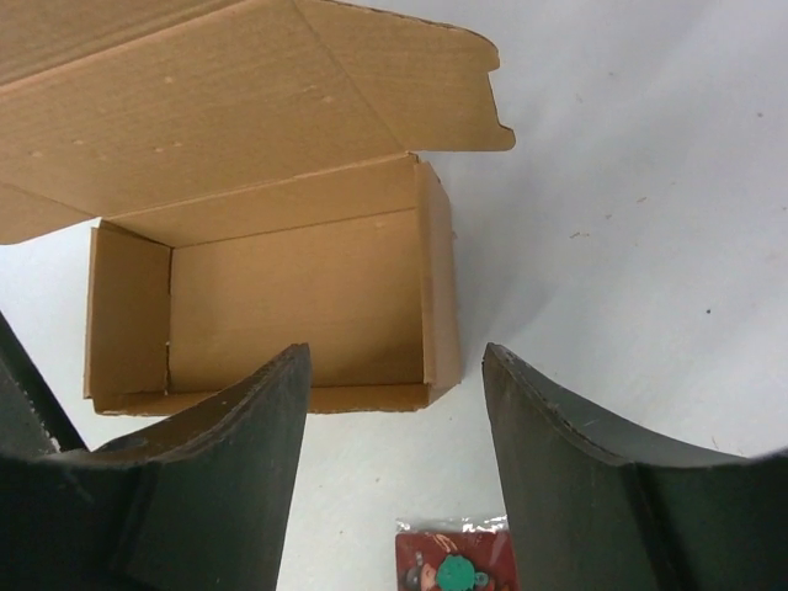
In this photo, the way the box at pixel [237, 138] must go, left or right, to reach the red packet at pixel [461, 554] is right.
Along the image's vertical axis, the red packet at pixel [461, 554] is displaced from the box at pixel [237, 138] in this direction: down.
